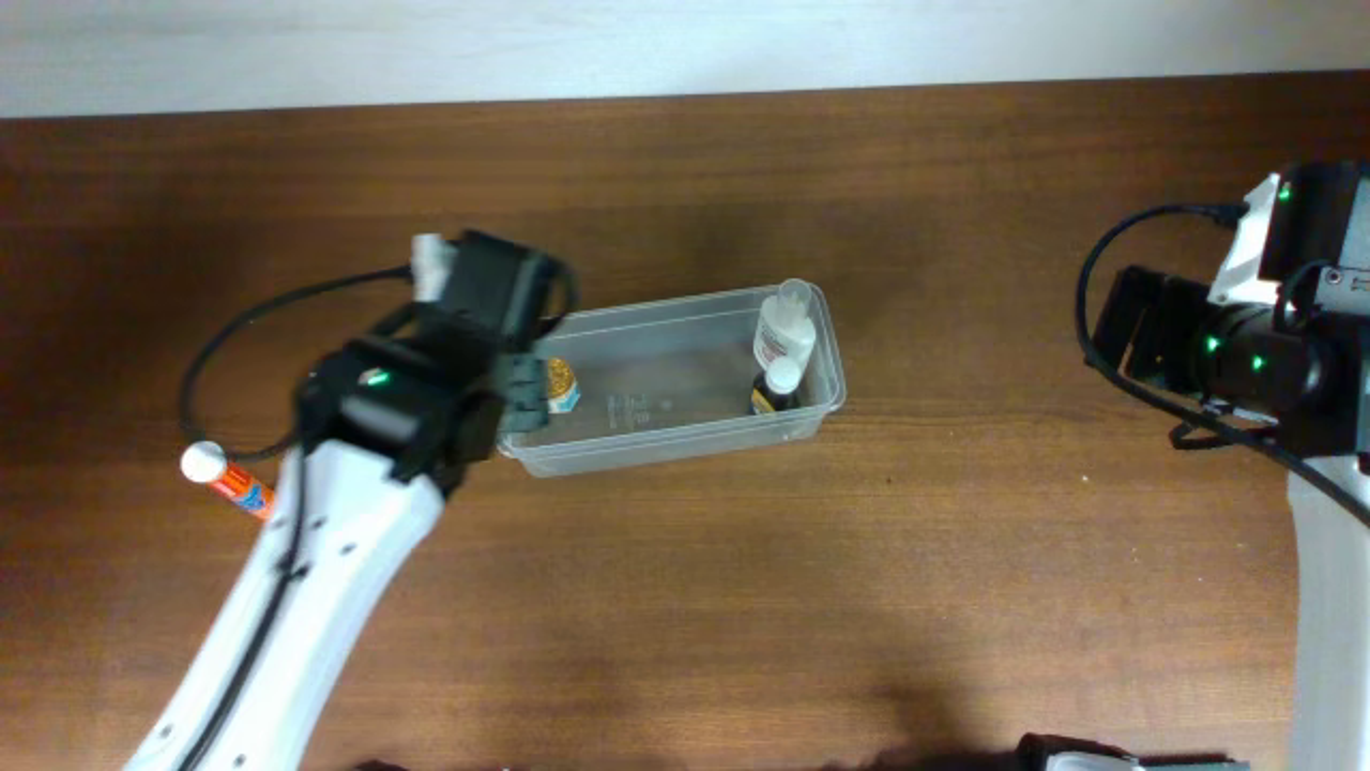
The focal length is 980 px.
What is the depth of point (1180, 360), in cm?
58.4
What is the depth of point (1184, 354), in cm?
58.0
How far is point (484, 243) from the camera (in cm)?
52.4
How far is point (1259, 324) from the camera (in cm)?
50.5
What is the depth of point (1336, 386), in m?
0.411
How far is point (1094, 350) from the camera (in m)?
0.615
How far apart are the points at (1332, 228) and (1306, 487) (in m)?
0.128
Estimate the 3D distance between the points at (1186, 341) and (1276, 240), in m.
0.102
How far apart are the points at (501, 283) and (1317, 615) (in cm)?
41.2
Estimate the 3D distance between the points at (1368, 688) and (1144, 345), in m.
0.246
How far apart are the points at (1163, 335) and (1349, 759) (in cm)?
26.7
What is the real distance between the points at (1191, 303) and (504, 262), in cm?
40.1
